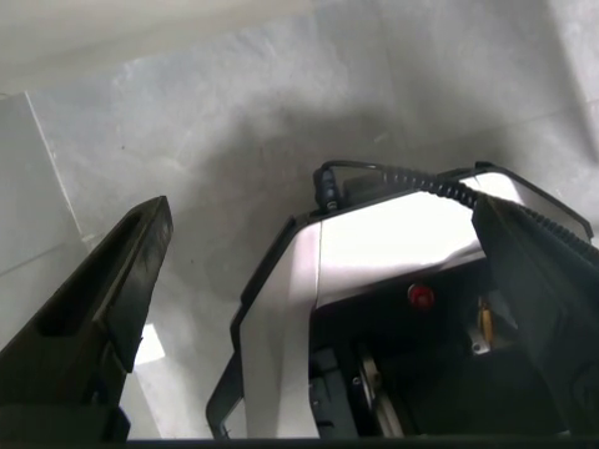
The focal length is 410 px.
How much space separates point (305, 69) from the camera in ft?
2.007

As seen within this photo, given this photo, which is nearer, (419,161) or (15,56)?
(15,56)

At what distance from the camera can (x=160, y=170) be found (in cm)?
62.1

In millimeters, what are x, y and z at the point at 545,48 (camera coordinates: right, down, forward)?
(385, -276, 636)

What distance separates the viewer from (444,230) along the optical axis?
44.0 centimetres

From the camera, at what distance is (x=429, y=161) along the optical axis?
65.9cm

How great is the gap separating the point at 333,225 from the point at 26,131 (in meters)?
0.461

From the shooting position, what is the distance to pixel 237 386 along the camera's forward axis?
0.493 meters

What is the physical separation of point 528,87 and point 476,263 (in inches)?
14.21

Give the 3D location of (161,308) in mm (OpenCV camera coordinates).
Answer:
(-231, 141, 673)

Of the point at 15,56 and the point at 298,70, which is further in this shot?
the point at 298,70

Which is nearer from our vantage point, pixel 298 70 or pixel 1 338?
pixel 1 338

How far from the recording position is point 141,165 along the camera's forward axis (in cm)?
61.6

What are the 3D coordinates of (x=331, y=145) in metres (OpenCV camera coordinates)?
(0.049, -0.124, 0.639)

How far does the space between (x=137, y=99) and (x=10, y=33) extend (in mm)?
253

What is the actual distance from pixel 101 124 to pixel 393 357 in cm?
52.5

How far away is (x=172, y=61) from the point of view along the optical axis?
589 mm

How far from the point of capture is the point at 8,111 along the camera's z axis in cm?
53.8

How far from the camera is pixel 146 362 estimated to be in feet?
2.275

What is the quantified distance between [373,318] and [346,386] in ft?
0.321

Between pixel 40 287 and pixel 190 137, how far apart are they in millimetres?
289
